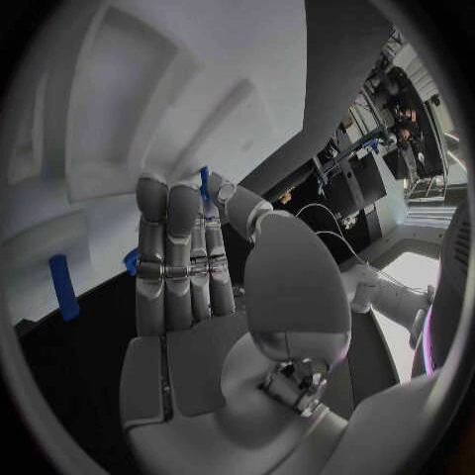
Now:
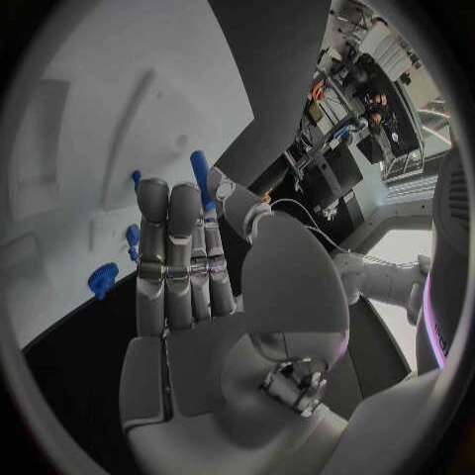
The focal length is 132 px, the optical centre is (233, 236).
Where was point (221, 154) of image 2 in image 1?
[267, 156]
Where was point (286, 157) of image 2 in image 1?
[313, 160]
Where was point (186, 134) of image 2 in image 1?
[253, 139]
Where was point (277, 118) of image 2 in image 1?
[318, 128]
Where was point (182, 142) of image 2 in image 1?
[248, 147]
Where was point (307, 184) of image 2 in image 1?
[331, 190]
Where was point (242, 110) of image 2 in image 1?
[297, 122]
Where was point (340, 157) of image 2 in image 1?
[366, 168]
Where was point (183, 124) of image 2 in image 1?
[253, 129]
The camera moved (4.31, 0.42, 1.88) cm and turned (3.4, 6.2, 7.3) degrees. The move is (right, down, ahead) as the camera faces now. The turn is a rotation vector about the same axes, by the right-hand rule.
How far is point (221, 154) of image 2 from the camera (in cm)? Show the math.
Same point in image 1: (267, 156)
Lens distortion: too large to triangulate
Depth by eye ≈ 20.2 cm
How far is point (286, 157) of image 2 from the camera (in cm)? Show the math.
Same point in image 1: (313, 160)
Lens distortion: too large to triangulate
Depth by eye ≈ 99.2 cm
